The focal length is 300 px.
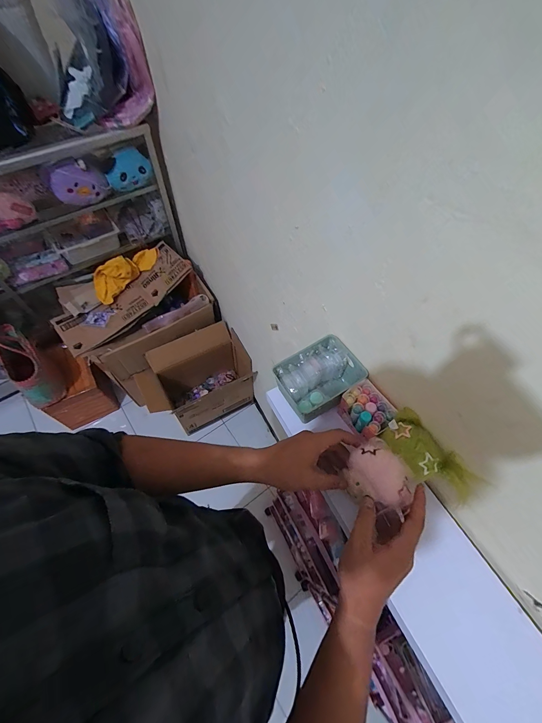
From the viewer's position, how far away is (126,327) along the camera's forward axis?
1.284m

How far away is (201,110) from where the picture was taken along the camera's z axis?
97.0cm

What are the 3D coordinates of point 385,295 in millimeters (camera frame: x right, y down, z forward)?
(156, -91, 416)

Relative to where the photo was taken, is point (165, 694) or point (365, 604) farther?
point (365, 604)

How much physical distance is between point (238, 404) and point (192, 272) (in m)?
0.669

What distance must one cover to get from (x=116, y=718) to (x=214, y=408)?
1243mm

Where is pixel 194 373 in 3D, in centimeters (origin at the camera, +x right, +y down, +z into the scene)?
(-37.6, 5.7, 150.5)

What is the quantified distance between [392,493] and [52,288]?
1463mm

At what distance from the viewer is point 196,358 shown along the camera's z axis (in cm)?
143.3

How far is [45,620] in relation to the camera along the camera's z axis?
18.8 cm

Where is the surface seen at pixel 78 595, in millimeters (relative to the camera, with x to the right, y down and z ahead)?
(-131, 160, 208)

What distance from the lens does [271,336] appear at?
171.4 cm

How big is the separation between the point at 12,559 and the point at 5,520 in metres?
0.031

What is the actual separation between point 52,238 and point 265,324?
101.2 centimetres

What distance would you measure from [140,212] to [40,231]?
0.388 m

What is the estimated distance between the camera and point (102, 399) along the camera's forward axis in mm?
1405

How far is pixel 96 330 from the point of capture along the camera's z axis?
1285mm

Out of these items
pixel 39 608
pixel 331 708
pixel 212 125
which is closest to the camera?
pixel 39 608

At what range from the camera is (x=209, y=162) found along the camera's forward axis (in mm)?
1186

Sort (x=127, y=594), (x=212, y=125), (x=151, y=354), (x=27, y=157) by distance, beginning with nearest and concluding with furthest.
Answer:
(x=127, y=594), (x=27, y=157), (x=212, y=125), (x=151, y=354)

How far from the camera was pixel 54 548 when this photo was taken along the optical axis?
8.71 inches

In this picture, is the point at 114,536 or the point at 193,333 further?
the point at 193,333
